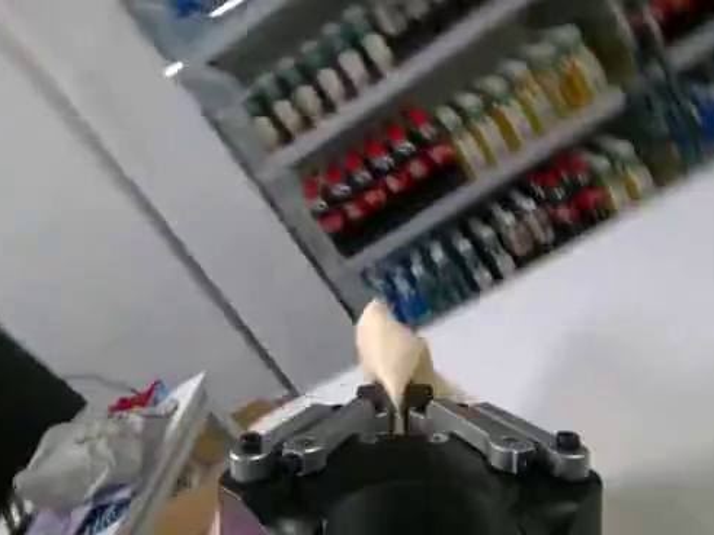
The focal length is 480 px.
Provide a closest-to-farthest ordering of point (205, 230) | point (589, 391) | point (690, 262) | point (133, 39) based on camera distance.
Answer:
1. point (589, 391)
2. point (690, 262)
3. point (133, 39)
4. point (205, 230)

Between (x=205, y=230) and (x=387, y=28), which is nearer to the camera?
(x=387, y=28)

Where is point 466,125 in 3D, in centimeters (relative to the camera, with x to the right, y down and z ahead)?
(30.3, -39.3, 133.0)

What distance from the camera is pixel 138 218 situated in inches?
80.10

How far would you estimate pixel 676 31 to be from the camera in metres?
1.241

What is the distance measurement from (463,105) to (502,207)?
1.125 ft

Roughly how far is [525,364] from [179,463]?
72.0 cm

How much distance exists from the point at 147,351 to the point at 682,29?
7.633 feet

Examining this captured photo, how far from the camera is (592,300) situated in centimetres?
50.4

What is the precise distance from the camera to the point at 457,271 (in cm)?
144.4

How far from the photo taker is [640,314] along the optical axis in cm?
44.5

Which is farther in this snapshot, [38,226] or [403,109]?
[38,226]

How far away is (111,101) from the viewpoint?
6.153ft

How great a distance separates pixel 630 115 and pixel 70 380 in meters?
2.513

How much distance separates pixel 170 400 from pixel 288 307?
1.092 metres

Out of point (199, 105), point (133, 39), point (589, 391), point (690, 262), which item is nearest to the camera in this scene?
point (589, 391)

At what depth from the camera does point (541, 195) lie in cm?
137.8

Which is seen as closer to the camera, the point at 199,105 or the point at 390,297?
the point at 199,105

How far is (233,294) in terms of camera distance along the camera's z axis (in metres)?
2.144

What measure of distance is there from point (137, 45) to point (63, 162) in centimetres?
56.8

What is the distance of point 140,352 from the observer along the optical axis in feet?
7.403

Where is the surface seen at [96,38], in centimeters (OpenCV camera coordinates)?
(-96.5, -84.9, 179.6)

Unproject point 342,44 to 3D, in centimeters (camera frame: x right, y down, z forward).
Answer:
(-3.7, -58.9, 127.2)
